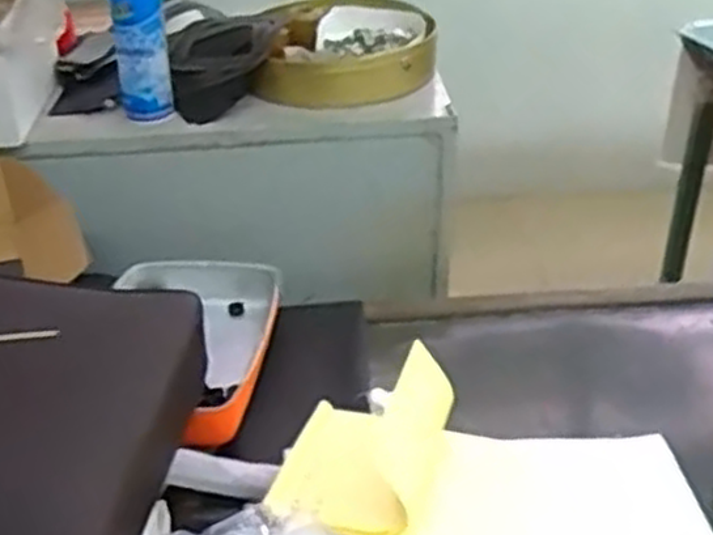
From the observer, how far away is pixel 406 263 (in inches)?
50.83

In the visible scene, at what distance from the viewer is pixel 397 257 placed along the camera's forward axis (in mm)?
1287

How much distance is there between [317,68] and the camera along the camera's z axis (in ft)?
3.934

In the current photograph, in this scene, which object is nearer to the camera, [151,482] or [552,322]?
[151,482]

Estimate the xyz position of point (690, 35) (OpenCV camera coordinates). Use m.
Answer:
(0.579, -0.405, 1.718)

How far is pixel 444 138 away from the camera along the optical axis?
1.194m

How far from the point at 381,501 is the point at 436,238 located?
1.864ft

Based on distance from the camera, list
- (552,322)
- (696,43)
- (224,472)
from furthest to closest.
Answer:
(696,43) > (552,322) > (224,472)

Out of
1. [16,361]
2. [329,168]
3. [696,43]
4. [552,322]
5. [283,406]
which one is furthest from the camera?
[696,43]

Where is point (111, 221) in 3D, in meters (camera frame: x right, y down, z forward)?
(-0.321, -0.060, 1.221)

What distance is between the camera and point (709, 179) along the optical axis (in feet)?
6.175

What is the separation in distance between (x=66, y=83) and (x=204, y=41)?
0.201 m

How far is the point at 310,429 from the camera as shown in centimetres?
85.4

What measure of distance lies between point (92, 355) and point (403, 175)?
22.26 inches

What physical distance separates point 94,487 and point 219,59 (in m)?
0.707

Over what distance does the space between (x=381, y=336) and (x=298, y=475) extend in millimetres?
272

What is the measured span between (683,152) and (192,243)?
106.7 cm

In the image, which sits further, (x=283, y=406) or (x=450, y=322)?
(x=450, y=322)

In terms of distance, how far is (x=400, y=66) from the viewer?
1.228 meters

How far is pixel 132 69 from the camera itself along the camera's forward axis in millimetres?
1153

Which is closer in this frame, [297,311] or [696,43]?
[297,311]

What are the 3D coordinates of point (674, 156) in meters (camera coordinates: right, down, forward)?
(0.609, -0.215, 1.893)

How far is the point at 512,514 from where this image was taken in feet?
2.539
